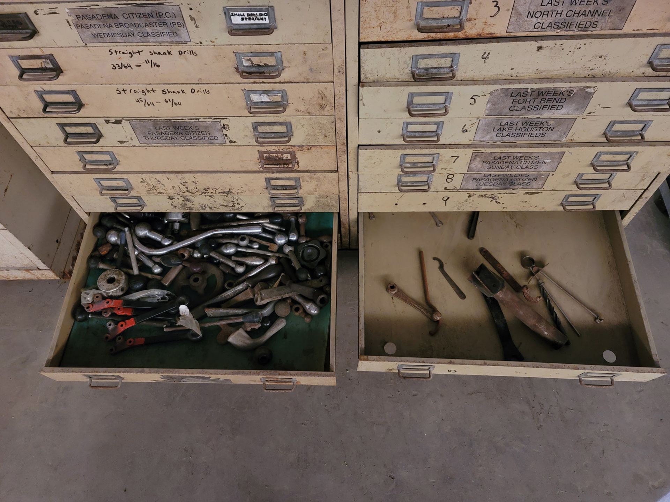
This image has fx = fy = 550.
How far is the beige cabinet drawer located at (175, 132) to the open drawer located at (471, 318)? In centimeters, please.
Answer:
roughly 63.5 centimeters
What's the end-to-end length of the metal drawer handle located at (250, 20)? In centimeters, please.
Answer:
It's 6.7 centimeters long.
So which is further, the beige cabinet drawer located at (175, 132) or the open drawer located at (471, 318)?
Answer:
I'd go with the open drawer.
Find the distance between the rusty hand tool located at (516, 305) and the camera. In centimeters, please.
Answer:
That's 101.3 centimeters.
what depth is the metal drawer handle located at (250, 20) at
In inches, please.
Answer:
The depth is 28.9 inches.
